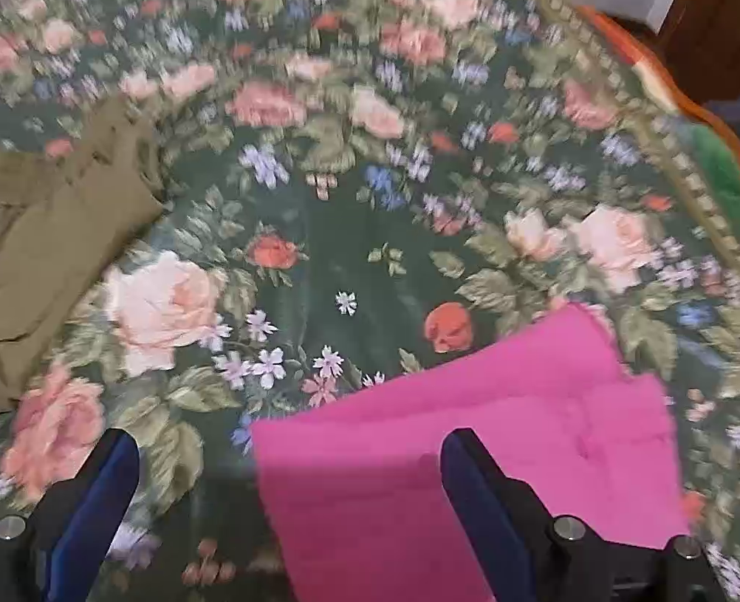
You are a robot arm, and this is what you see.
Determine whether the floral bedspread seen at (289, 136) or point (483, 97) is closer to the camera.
floral bedspread seen at (289, 136)
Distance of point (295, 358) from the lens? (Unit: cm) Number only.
18.5
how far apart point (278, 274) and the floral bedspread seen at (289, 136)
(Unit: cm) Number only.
8.5
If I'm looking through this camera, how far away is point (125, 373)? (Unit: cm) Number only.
16.5
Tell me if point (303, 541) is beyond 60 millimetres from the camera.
yep
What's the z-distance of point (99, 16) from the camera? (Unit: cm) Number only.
33.7
